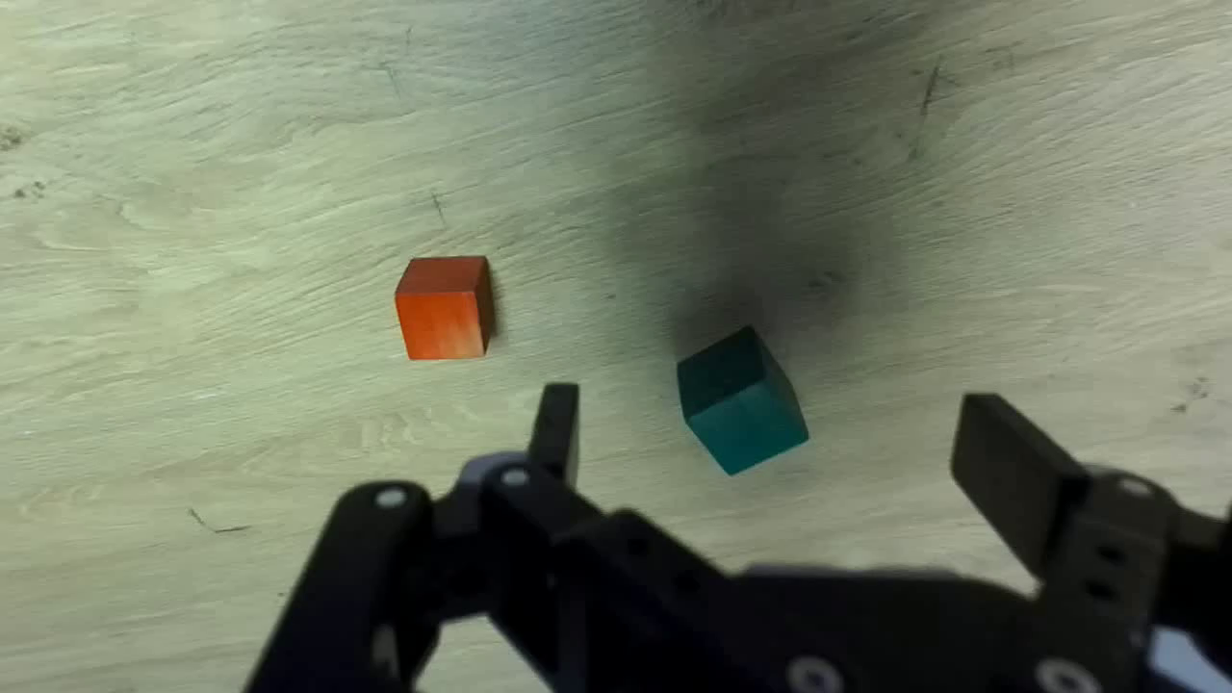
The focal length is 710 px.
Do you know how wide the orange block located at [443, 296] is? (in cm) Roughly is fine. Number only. 5
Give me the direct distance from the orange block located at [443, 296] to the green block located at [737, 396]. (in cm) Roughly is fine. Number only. 15
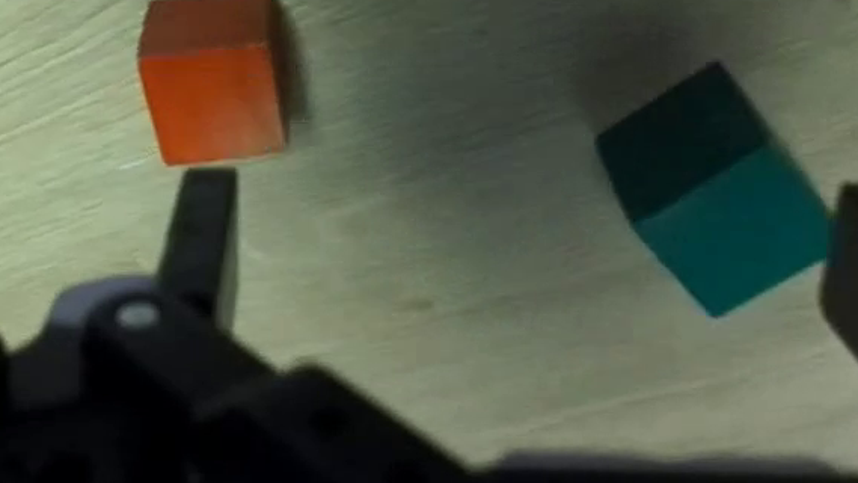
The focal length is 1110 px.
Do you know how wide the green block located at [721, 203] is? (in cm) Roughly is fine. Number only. 5
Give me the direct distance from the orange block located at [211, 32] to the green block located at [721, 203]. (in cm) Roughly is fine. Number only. 16
